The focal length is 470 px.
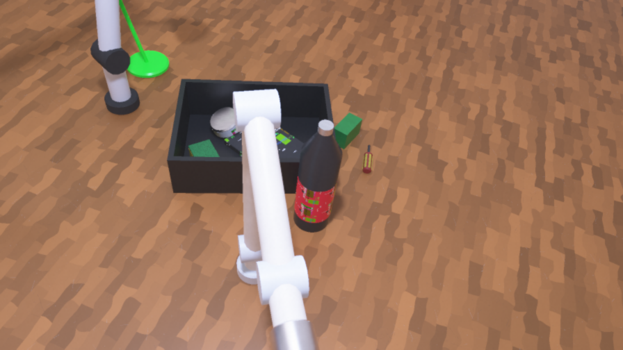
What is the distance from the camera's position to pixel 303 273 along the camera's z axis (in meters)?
0.63

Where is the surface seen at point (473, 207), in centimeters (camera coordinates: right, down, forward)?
(42.4, 8.4, 123.9)

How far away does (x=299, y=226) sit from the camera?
113.9 cm

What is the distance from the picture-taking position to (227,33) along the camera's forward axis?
1650 millimetres

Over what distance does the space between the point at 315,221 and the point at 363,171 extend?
9.59 inches

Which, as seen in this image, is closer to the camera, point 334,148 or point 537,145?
point 334,148

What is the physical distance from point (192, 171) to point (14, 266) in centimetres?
42.2

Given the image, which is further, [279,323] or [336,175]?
[336,175]

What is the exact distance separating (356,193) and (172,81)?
2.217 feet

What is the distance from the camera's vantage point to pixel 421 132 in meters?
1.41

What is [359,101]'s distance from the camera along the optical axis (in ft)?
4.84

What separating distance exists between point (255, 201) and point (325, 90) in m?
0.71

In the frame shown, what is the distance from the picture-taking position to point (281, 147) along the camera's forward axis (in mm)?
1288

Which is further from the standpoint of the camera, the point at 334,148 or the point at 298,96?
the point at 298,96

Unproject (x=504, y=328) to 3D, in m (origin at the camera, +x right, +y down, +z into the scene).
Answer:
(0.416, 0.331, 1.023)

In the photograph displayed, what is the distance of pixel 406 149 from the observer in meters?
1.36

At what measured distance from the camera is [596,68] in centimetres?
173.0
